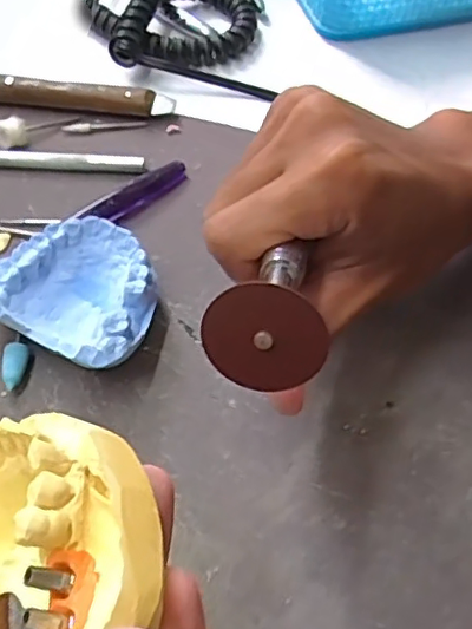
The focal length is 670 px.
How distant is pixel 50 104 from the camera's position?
35.1 centimetres

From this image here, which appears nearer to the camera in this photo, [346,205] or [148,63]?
[346,205]

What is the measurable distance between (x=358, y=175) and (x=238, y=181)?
0.04m

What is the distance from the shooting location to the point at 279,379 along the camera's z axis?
186mm

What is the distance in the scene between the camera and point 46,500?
0.14 m

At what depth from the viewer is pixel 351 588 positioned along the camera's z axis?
241 mm

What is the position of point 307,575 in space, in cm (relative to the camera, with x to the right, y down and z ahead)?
(2.5, 9.0, 24.3)

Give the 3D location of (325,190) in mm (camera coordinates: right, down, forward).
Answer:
(28, -39, 207)

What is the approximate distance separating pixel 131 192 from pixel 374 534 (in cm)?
18.1

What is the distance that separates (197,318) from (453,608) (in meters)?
0.14

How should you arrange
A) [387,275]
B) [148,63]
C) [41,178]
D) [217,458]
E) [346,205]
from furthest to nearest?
[148,63] → [41,178] → [217,458] → [387,275] → [346,205]

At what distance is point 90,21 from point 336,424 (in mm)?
282

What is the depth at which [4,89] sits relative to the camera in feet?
1.15

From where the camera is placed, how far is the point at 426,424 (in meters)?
0.27

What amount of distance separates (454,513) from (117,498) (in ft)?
0.50

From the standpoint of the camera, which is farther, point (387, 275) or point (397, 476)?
point (397, 476)

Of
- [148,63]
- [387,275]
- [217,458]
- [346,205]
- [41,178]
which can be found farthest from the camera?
[148,63]

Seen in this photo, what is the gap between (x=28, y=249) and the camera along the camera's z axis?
0.904 ft

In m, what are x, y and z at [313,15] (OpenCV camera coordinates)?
(0.048, -0.185, 0.397)

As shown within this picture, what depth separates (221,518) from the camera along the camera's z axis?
0.823 ft

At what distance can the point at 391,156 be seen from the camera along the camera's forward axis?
0.22m

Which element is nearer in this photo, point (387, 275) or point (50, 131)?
point (387, 275)

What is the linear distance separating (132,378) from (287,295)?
0.12 metres
